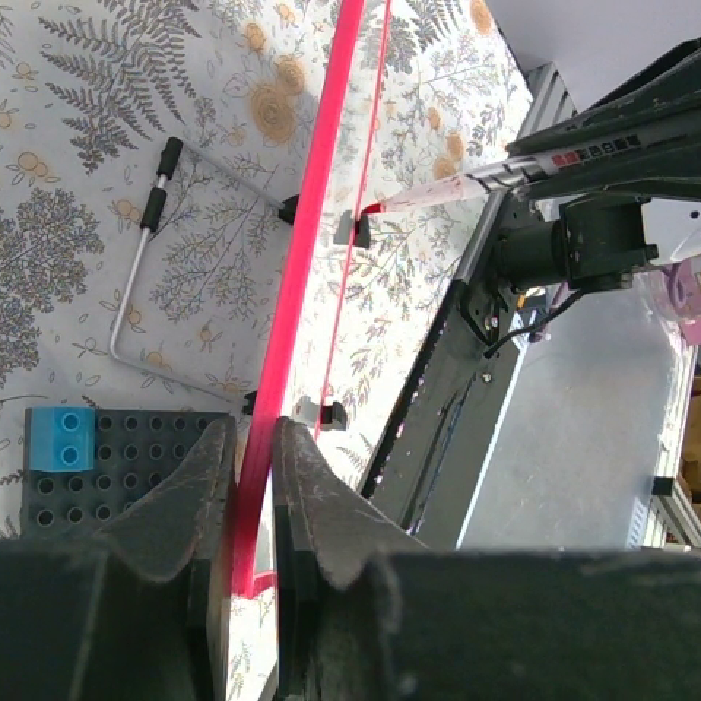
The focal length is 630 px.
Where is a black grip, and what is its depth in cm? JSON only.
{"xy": [170, 156], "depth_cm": 39.7}
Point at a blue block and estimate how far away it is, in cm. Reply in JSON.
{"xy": [63, 424], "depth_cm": 31.4}
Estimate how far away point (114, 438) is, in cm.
34.9
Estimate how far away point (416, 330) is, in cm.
55.8
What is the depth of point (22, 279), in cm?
33.5
